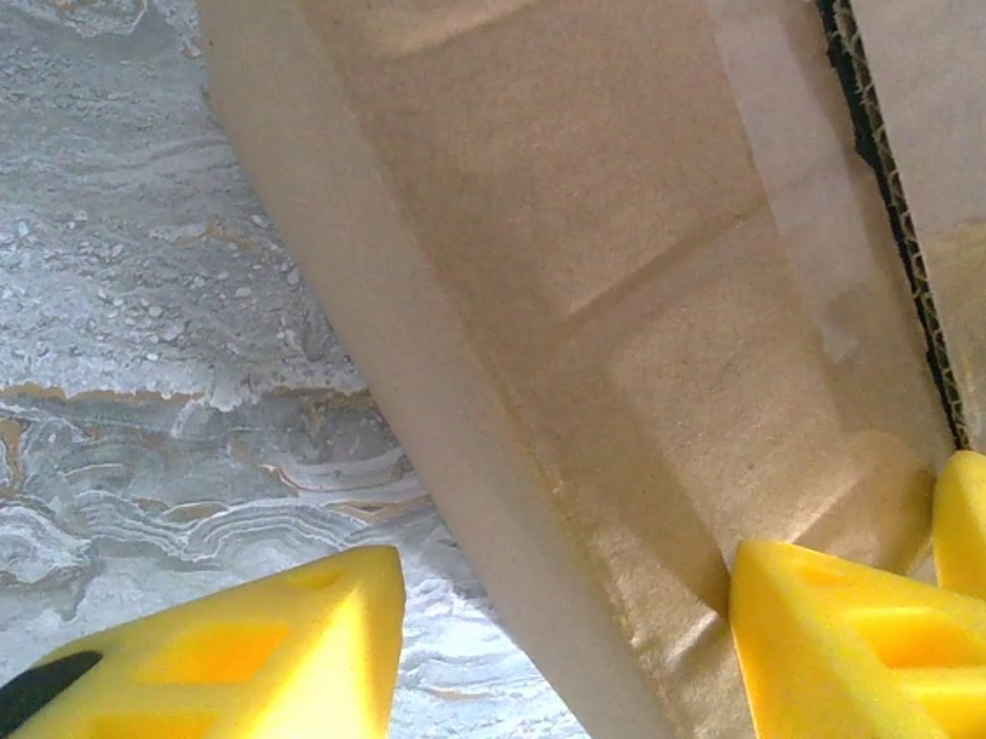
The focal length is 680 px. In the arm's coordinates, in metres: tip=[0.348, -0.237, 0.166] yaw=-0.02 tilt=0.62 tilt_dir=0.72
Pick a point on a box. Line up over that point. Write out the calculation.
Box: pixel (547, 148)
Where the gripper would land: (563, 579)
Offset right in the image ≈ -0.007 m
Offset up in the image ≈ 0.055 m
Image right, in the arm's axes = (cos(yaw), sin(yaw)) = (cos(-0.02), sin(-0.02)) = (1.000, -0.020)
Image up, in the arm's axes = (-sin(yaw), cos(yaw)) = (0.020, 1.000)
Move = offset right × image right + offset up × image up = -0.007 × (1.000, -0.020) + 0.055 × (0.020, 1.000) = (-0.006, 0.055) m
Target = tip + move = (0.348, -0.237) + (-0.006, 0.055) = (0.342, -0.182) m
Length of the move = √((-0.006)² + 0.055²) = 0.055 m
Already lined up (within 0.02 m)? 0.055 ≥ 0.02, so no
